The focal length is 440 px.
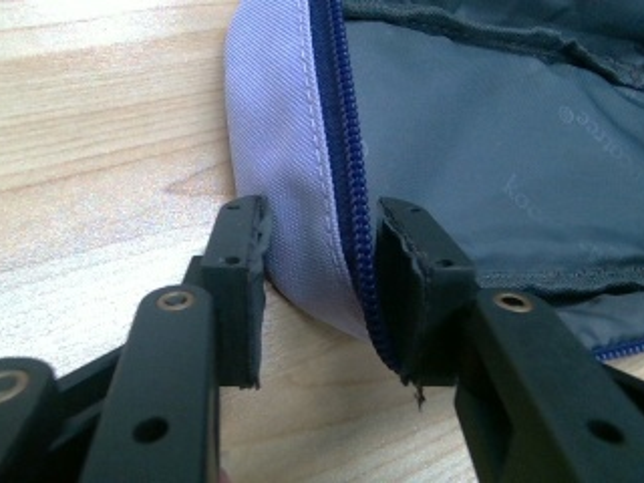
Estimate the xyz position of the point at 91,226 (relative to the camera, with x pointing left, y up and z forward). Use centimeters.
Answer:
(5.4, 0.4, 9.8)

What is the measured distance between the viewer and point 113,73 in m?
0.113

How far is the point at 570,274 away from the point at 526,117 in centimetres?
5.9

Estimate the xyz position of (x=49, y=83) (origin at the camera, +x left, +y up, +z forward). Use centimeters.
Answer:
(6.9, 4.0, 10.6)

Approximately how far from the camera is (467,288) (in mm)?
73

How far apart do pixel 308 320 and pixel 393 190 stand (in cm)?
4.2

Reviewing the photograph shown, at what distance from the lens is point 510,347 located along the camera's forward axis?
0.062 metres

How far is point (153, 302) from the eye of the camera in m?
0.069

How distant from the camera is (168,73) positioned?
119 mm

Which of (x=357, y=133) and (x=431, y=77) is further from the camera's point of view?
(x=431, y=77)

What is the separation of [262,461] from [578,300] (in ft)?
0.317

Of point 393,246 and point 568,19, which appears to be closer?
point 393,246

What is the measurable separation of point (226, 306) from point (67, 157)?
6.1 cm

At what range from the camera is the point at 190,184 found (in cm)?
11.0

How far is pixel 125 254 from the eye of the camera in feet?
0.323

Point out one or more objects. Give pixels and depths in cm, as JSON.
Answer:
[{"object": "blue zipper", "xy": [339, 121], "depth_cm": 7.9}]

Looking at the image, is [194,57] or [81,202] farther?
[194,57]

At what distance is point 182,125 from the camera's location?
0.115 m
